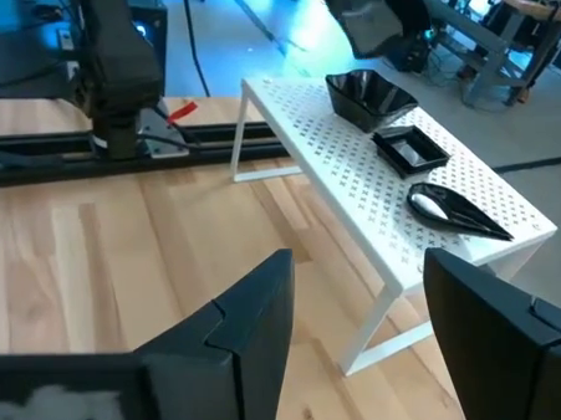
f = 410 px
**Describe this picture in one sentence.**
A black gripper is held over a wooden surface, facing a small white perforated stand that holds a black bowl, a small square black dish and a black spoon, with another piece of robot equipment in the background.

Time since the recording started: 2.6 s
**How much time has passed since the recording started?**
2.6 seconds have passed since the recording started.

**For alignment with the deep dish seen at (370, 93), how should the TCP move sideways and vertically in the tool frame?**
Right by 0.036 meters; up by 0.005 meters

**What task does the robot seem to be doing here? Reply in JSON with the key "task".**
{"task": "handling black tableware on a small white rack"}

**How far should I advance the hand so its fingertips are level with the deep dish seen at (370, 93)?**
0.403 meters

